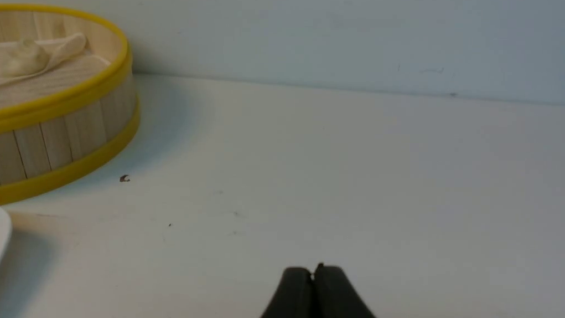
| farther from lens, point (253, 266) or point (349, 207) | point (349, 207) |
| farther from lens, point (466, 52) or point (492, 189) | point (466, 52) |
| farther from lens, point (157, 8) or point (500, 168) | point (157, 8) |
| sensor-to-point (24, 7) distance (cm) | 53.4 |
